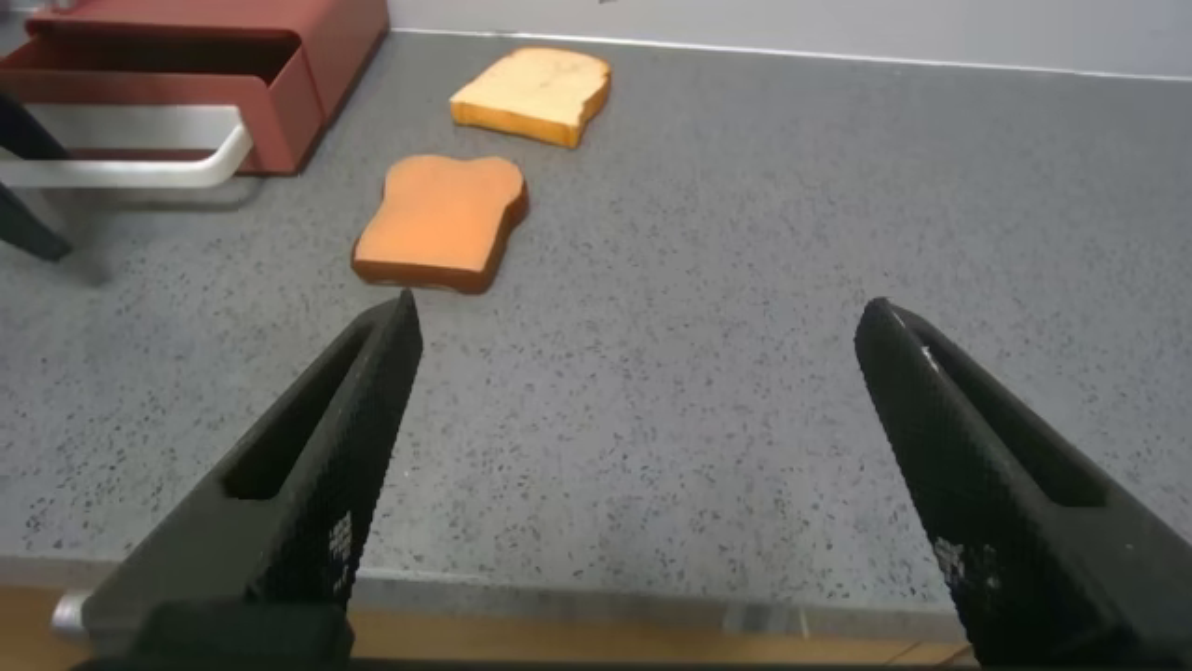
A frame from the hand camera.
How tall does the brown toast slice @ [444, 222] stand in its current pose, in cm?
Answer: roughly 2.4 cm
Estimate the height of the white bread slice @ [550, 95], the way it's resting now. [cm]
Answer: roughly 2.3 cm
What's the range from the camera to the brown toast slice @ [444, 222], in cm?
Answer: roughly 37.3 cm
